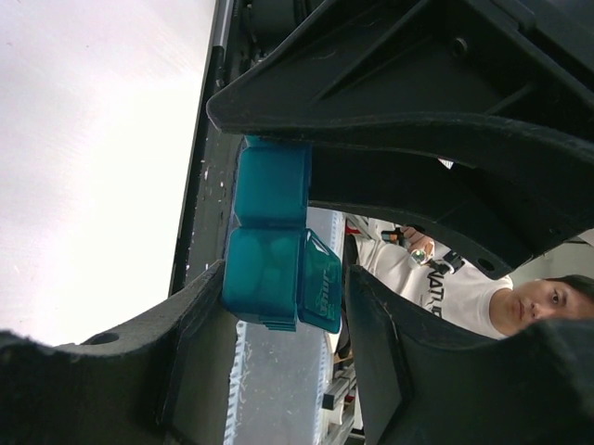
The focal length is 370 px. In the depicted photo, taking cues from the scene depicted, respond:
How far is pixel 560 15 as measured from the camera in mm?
101

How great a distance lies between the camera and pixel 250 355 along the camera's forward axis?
1.453ft

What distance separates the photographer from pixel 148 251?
0.28 meters

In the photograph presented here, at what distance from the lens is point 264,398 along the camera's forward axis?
1.591ft

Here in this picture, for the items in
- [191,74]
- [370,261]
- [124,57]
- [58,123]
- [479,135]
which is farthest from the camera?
[370,261]

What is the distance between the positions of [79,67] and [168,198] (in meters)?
0.11

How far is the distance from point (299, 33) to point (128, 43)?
19.6 cm

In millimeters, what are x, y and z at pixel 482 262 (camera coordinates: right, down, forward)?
(77, 16, 152)

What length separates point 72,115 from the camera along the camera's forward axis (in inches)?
8.60

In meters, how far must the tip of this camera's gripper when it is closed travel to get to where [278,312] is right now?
0.04

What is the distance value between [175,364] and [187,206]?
271 millimetres

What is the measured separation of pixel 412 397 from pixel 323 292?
0.203ft

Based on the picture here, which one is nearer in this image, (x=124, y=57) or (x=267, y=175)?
(x=267, y=175)

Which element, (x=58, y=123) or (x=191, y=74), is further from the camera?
(x=191, y=74)

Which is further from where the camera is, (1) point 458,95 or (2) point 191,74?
(2) point 191,74

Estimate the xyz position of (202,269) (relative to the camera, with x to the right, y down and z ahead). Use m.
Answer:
(-0.092, 0.043, 0.351)

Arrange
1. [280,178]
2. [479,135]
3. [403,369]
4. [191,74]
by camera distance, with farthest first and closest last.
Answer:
[191,74] > [280,178] > [479,135] > [403,369]

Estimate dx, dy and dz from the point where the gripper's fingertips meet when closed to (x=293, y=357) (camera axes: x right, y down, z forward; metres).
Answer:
(-0.003, 0.197, 0.439)

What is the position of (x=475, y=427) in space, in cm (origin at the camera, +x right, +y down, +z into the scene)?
(2.4, 2.7, 4.8)

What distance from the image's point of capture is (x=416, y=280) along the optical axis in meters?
1.13

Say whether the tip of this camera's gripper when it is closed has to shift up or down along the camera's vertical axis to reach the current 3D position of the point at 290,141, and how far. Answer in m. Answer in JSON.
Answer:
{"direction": "up", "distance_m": 0.045}

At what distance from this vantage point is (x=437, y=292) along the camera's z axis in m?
1.09

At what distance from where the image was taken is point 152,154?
283 mm

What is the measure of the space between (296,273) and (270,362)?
433 millimetres

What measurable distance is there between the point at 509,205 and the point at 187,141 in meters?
0.26

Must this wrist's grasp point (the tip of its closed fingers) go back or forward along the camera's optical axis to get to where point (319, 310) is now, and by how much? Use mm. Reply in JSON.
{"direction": "back", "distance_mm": 29}

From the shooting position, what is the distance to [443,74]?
0.353ft
